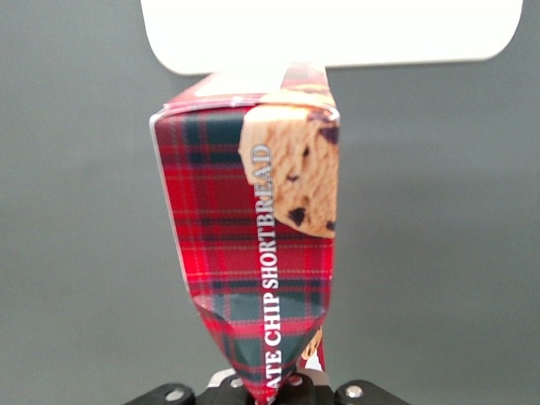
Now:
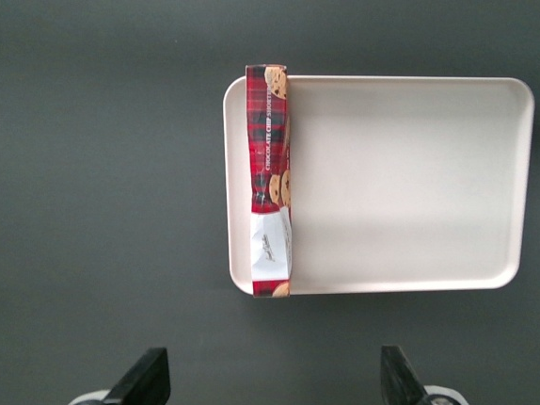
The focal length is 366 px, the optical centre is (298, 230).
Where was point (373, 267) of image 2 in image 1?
out of view
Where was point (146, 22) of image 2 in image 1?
out of view
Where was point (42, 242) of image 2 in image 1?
out of view
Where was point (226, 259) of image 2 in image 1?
out of view
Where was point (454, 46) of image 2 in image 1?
out of view
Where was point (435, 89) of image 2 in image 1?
out of view
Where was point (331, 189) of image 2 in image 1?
out of view
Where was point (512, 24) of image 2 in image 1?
out of view
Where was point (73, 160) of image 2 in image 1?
out of view
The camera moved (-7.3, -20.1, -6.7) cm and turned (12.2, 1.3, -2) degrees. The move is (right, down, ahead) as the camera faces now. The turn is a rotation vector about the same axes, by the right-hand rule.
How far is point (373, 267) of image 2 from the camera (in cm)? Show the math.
Same point in image 1: out of view, so can't triangulate
Depth by eye ≈ 44.8 cm
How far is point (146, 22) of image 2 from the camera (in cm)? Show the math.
Same point in image 1: out of view, so can't triangulate
Depth by eye ≈ 38.9 cm
